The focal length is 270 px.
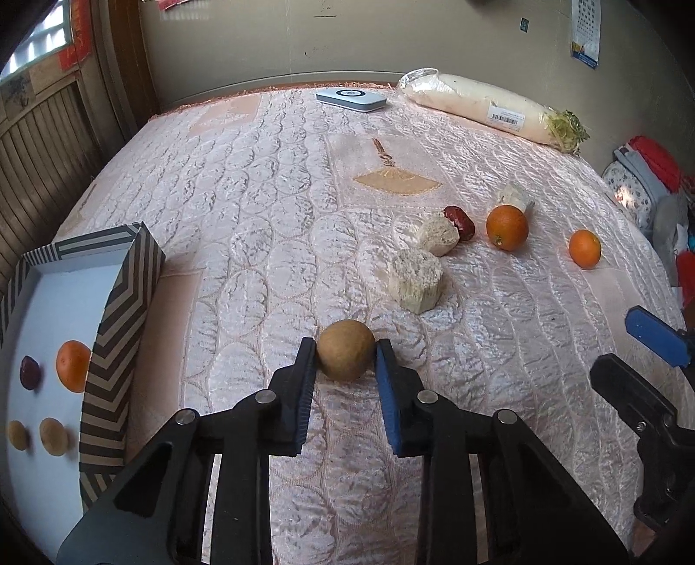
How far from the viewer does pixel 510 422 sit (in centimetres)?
6.2

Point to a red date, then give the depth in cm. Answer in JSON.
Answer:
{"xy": [460, 222], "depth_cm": 16.5}

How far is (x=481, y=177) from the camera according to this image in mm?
226

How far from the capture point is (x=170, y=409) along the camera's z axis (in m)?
0.105

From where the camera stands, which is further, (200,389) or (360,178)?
(360,178)

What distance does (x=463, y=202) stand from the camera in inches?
7.84

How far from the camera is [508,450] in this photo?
5.2cm

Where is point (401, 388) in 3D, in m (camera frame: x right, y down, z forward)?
(0.020, 0.036, 0.086)

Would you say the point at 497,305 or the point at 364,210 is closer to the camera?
the point at 497,305

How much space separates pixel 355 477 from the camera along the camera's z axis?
94mm

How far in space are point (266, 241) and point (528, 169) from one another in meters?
0.308

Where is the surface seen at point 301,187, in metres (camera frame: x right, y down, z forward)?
(-0.033, -0.077, 0.201)

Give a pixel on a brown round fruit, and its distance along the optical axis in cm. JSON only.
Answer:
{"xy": [345, 357], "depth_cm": 10.7}

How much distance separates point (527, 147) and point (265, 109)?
0.389m

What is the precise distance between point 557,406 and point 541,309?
6.5cm

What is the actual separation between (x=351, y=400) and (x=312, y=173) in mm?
179

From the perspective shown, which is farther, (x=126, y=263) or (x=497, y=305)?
(x=497, y=305)

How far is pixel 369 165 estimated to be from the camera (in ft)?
0.730

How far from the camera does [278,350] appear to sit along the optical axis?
127mm
